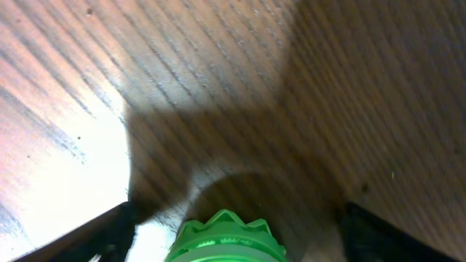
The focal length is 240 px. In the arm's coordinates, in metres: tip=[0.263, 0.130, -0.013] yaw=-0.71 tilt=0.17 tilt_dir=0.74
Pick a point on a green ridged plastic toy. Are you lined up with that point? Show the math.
Green ridged plastic toy: at (226, 240)
Where the gripper would land: (233, 215)
Error right in the image ≈ -0.003 m
Error up in the image ≈ 0.003 m
Image right, in the arm's axes = (cos(yaw), sin(yaw)) = (cos(-0.71), sin(-0.71)) = (0.758, -0.652)
Image up, in the arm's axes = (-sin(yaw), cos(yaw)) = (0.652, 0.758)
Move = error right × image right + error up × image up = -0.003 × (0.758, -0.652) + 0.003 × (0.652, 0.758) = (0.000, 0.004) m
Target = tip + move = (0.263, 0.130) + (0.000, 0.004) = (0.263, 0.134) m
Length of the move = √(0.000² + 0.004²) = 0.004 m
Lined up (within 0.02 m)? 0.004 < 0.02, so yes
